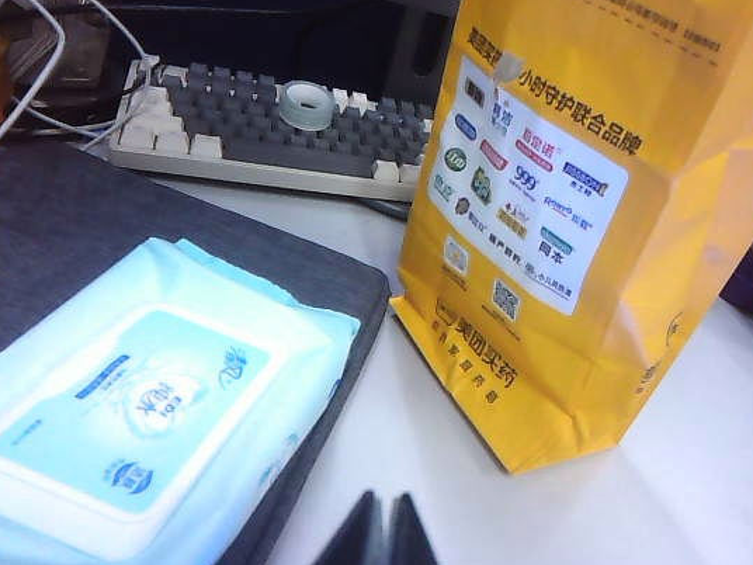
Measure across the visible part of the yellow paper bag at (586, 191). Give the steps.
Actual size ≈ 17.2 cm
Edge pixels: (431, 138), (749, 247)
Size in the image = √((749 - 431)² + (247 - 138)²) = 336 px
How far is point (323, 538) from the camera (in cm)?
29.5
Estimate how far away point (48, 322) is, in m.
0.270
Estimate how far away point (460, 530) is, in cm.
31.9
